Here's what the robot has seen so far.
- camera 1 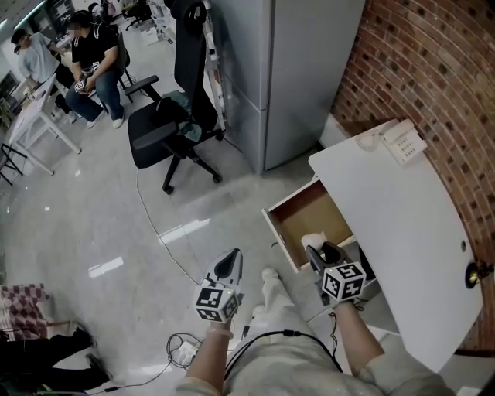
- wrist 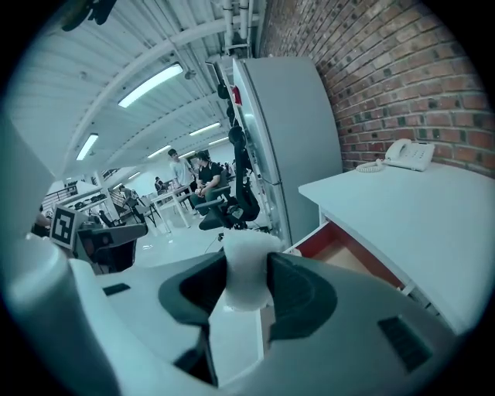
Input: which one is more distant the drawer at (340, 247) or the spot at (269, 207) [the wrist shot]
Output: the spot at (269, 207)
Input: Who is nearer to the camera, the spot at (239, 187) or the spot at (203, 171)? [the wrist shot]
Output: the spot at (239, 187)
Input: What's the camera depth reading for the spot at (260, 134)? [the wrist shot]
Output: 599mm
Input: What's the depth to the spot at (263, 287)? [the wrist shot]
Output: 91mm
